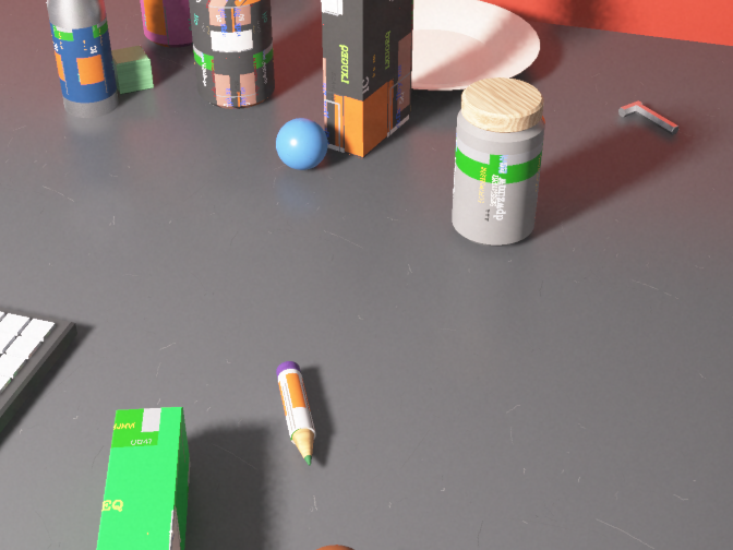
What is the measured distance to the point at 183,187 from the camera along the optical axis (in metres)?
0.97

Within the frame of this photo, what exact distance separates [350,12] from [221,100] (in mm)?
184

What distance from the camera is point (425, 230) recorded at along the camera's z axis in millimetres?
919

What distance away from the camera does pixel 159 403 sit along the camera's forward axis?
765 millimetres

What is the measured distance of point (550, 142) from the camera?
1026 mm

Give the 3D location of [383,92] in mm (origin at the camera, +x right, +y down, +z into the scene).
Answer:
(14, -154, 996)

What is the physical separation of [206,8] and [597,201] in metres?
0.37

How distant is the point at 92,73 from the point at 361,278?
1.103 ft

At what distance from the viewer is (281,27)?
47.44 inches

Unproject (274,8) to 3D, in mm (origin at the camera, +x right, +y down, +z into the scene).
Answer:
(-97, -280, 1242)

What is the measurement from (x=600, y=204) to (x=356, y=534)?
1.286 feet

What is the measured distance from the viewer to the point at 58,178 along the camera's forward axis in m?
0.98

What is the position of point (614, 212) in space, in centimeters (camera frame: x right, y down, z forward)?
(19.9, -5.0, 94.0)

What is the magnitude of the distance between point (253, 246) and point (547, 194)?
0.24 metres

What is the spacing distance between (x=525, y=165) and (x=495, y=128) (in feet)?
0.13

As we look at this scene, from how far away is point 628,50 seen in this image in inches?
46.00

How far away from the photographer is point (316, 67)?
113.7 cm

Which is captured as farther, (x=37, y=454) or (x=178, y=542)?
(x=37, y=454)

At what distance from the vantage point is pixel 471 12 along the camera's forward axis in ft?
3.94
